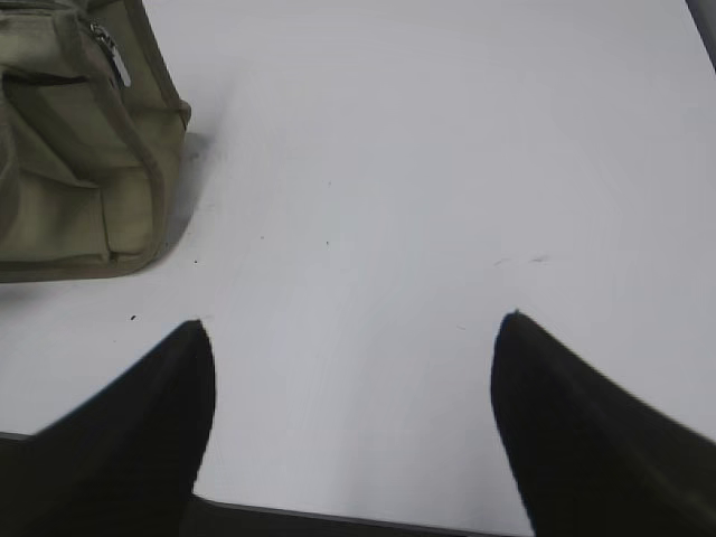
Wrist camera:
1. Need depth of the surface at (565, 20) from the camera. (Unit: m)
Its depth is about 0.568 m.
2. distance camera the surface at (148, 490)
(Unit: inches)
Approximately 3.4 in.
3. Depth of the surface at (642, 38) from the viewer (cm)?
I'd say 54.9 cm.
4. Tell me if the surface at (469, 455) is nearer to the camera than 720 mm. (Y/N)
Y.
